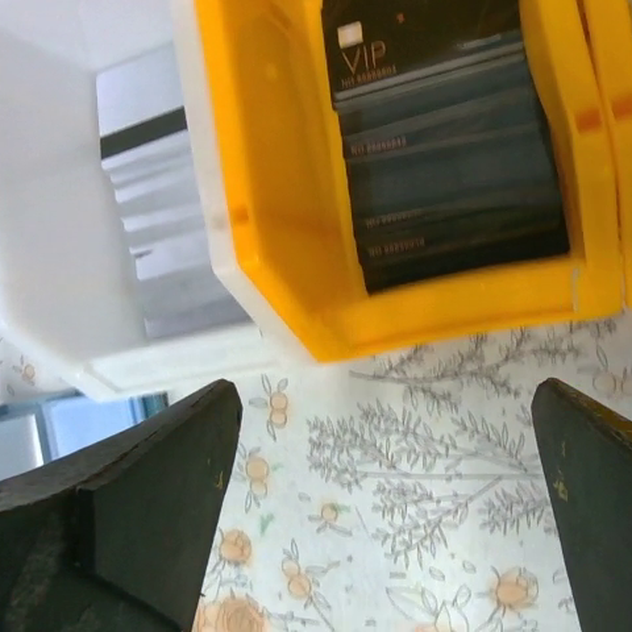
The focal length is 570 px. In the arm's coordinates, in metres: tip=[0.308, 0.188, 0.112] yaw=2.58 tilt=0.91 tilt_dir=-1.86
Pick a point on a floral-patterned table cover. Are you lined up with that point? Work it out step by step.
Floral-patterned table cover: pixel (389, 523)
Spot straight below the gripper: (466, 360)
Error right in the image ~ -0.037 m
Error up in the image ~ -0.076 m
Image right, in the arm's axes = (cos(yaw), sin(yaw)) = (cos(2.58), sin(2.58)) = (-0.846, 0.533)
Image up, in the arm's axes = (-sin(yaw), cos(yaw)) = (-0.533, -0.846)
Move = error right * image right + error up * image up = -0.037 * (-0.846, 0.533) + (-0.076) * (-0.533, -0.846) = (0.072, 0.045) m
Goal = tip + move = (0.308, 0.188) + (0.072, 0.045) = (0.380, 0.233) m
Length of the move = sqrt(0.072**2 + 0.045**2) = 0.085 m
Lined up (within 0.02 m)? 0.085 >= 0.02, so no
